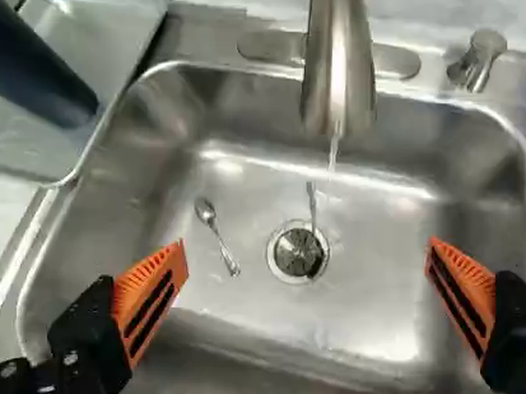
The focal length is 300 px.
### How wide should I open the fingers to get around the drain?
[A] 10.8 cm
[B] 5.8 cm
[A] 10.8 cm

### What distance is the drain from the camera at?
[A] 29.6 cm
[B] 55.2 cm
[B] 55.2 cm

